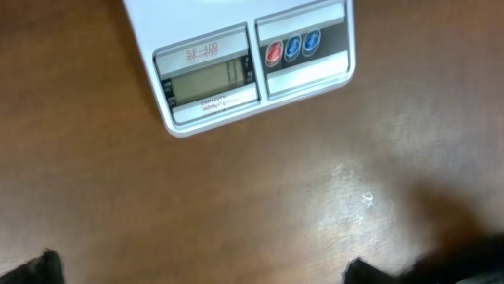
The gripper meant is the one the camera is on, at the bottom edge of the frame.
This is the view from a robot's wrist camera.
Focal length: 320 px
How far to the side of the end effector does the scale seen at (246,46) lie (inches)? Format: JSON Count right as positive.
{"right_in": 1.0}
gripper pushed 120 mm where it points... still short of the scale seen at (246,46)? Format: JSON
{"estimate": true}
